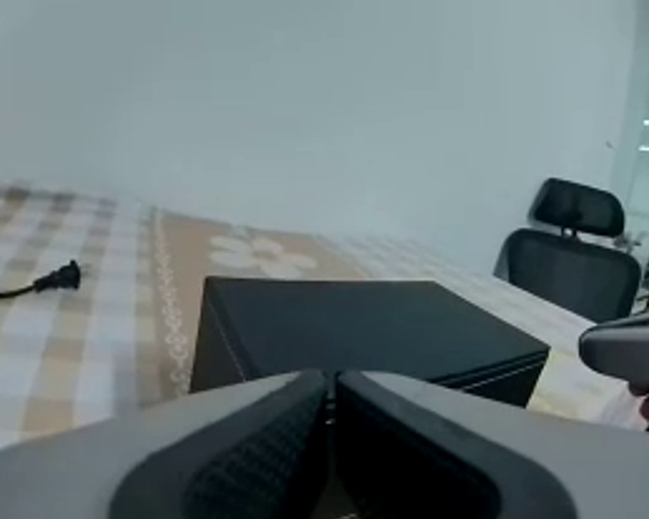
Which is further into the scene, the point at 63,28 or the box seen at 367,332? The point at 63,28.
Which is further into the scene, the point at 11,412 or the point at 76,372? The point at 76,372.
Which is further into the scene, the point at 577,121 or the point at 136,129? The point at 577,121.
